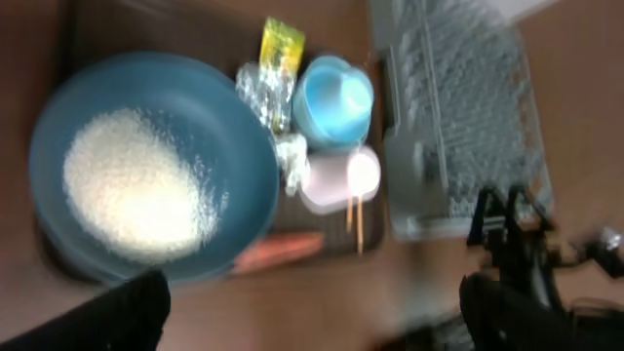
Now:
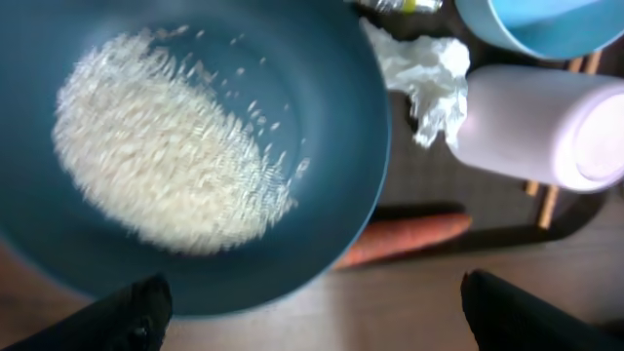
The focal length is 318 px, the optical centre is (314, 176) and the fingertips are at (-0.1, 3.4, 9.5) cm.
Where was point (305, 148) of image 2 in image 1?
[226, 186]
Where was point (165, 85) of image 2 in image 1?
[146, 138]
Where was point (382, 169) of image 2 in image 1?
[272, 203]
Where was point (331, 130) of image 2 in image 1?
[243, 174]
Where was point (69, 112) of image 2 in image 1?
[81, 144]
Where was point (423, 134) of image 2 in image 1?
[289, 188]
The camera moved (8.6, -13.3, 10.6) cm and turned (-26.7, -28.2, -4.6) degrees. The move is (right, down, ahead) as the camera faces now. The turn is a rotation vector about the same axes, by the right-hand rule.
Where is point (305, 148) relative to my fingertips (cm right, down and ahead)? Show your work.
Same point in image 1: (226, 186)
Lens distortion: small
With the camera's turn undone = (226, 186) rotated by (26.7, 28.2, 4.6) degrees = (394, 25)
Disparity in y = 25 - 148 = -123 px
Pixels from centre = 25 - 176 = -151 px
Depth = (focal length * move down - pixels from centre * move ahead) / disparity = (318 * (-13.3) - (-151) * 10.6) / (-123) = (-4229.4 - (-1600.6)) / (-123) = -2628.8 / (-123) = 21.4 cm
Right of the camera = (x - centre x) * depth / focal length = (305 - 314) * 21.4 / 318 = -0.6 cm
Down from the camera = (y - centre y) * depth / focal length = (148 - 176) * 21.4 / 318 = -1.9 cm
From the fingertips = (right, down, depth) - fingertips = (-0.6, -1.9, 21.4) - (-0.1, 3.4, 9.5) = (-0.5, -5.3, 11.9) cm
Between the fingers? no
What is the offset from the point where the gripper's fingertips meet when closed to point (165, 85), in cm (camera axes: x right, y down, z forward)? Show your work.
Same point in image 1: (146, 138)
Lens distortion: small
With the camera's turn undone = (146, 138) rotated by (26.7, 28.2, 4.6) degrees = (315, -29)
Disparity in x = 315 - 165 = 150 px
Pixels from centre = 315 - 314 = 1 px
Depth = (focal length * move right - pixels from centre * move ahead) / disparity = (318 * 8.6 - 1 * 10.6) / 150 = (2734.8 - 10.6) / 150 = 2724.2 / 150 = 18.2 cm
Right of the camera: about -8.6 cm
Down from the camera: about -5.3 cm
From the fingertips = (right, down, depth) - fingertips = (-8.6, -5.3, 18.2) - (-0.1, 3.4, 9.5) = (-8.5, -8.7, 8.7) cm
Between the fingers? no
